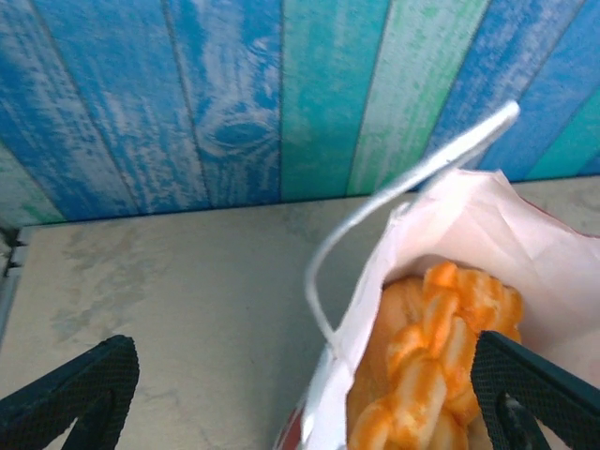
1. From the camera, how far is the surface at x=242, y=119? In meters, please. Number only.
0.40
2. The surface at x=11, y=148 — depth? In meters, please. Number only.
0.38
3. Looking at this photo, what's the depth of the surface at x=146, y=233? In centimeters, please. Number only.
46
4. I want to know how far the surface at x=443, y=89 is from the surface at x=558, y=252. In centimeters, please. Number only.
25
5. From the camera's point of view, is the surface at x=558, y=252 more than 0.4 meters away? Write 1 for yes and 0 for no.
0
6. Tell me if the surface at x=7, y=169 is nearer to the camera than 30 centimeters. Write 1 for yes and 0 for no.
0
